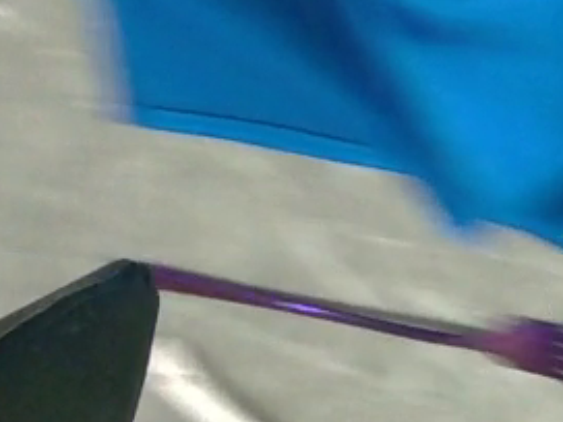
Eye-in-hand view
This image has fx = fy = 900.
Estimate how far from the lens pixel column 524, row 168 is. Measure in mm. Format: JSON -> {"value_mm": 261}
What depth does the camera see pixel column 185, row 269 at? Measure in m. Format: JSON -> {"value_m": 0.373}
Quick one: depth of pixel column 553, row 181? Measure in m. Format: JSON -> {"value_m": 0.259}
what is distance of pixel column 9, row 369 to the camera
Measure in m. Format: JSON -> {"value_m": 0.107}
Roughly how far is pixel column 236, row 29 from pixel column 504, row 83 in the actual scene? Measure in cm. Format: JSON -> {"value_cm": 9.5}
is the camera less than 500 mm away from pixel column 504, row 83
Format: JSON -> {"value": true}
